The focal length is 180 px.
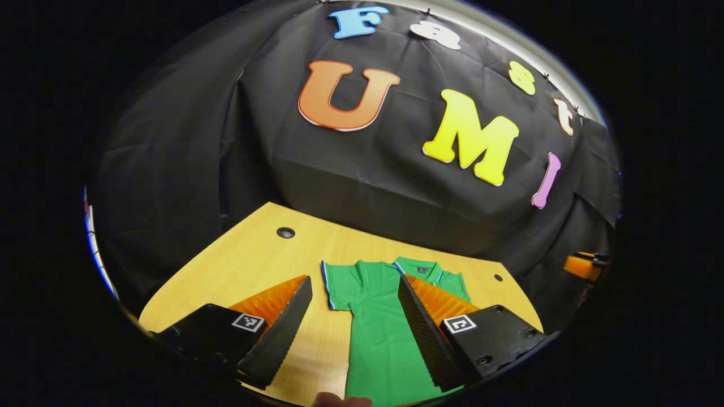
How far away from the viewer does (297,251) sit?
0.423 meters

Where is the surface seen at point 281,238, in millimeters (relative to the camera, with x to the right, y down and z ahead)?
(-213, 91, 448)

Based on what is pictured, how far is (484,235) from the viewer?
1.944ft

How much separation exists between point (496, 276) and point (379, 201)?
0.577 m

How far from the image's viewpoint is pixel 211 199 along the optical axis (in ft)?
1.689

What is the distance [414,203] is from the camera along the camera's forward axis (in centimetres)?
57.5

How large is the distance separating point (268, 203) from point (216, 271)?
38.0cm

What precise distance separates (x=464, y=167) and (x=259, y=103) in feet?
2.378

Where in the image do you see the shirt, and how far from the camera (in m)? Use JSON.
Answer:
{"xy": [379, 333], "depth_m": 0.250}

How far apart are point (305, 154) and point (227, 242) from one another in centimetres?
37.4

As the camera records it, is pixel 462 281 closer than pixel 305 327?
No

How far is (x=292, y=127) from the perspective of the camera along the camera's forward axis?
0.494 m

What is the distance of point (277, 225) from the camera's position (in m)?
0.494

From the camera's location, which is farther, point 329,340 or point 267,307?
point 329,340

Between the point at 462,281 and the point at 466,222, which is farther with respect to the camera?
the point at 466,222

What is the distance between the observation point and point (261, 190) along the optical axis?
0.595 meters

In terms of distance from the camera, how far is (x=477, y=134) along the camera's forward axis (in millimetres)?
464

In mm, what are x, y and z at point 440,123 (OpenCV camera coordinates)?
(249, -302, 469)
